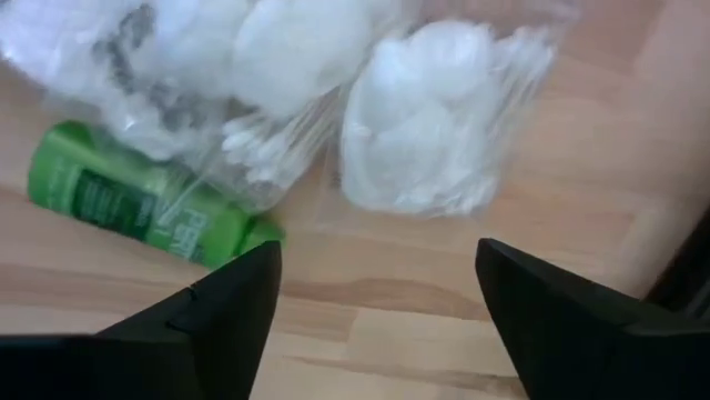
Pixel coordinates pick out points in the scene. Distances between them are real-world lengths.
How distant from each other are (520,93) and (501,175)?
38 millimetres

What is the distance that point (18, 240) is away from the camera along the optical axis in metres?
0.17

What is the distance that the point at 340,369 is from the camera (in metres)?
0.22

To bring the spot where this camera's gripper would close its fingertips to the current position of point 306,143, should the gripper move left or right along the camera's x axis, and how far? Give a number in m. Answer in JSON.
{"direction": "left", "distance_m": 0.030}

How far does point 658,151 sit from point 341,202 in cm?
15.4

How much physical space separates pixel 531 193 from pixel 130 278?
0.677 ft

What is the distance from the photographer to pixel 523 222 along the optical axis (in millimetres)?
185

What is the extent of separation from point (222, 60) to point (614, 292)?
0.416 feet

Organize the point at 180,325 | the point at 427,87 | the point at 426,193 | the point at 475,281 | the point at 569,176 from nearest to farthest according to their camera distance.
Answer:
the point at 180,325
the point at 427,87
the point at 426,193
the point at 569,176
the point at 475,281

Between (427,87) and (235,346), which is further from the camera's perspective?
(427,87)

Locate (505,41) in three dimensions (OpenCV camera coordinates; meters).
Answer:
(0.062, -0.064, 0.146)

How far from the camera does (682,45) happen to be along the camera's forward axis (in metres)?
0.15

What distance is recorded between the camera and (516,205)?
180mm

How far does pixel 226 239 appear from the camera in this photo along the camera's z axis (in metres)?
0.15

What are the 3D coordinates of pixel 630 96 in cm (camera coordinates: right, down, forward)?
(12.3, -4.6, 15.9)

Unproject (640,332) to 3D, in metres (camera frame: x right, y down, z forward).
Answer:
(0.045, 0.021, 0.056)

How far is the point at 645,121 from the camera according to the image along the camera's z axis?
16.5cm

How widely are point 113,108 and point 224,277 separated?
0.09 m

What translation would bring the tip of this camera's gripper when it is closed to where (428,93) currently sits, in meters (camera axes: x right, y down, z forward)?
(0.016, -0.055, 0.016)

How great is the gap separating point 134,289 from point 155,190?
81 millimetres

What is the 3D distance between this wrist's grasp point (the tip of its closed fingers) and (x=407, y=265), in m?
0.09

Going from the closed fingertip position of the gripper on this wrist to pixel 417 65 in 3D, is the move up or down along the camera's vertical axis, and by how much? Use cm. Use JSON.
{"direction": "up", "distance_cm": 6.3}

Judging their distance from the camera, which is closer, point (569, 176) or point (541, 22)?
point (541, 22)

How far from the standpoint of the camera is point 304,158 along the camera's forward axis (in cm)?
16.0

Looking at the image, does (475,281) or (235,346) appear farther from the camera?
(475,281)

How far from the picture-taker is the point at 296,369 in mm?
220

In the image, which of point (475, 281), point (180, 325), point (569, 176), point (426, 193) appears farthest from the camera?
point (475, 281)
